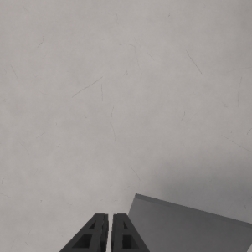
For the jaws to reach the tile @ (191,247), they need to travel 6 cm right, 7 cm down and 5 cm forward.
